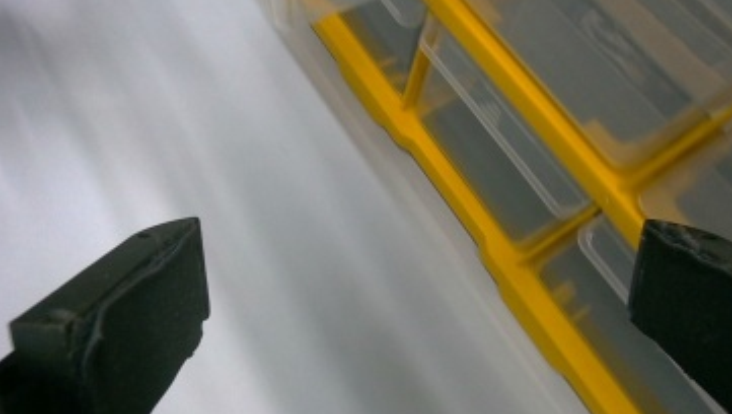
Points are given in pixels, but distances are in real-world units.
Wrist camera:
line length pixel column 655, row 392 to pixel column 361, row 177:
19.9cm
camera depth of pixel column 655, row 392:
20.5cm
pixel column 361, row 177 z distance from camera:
29.4cm
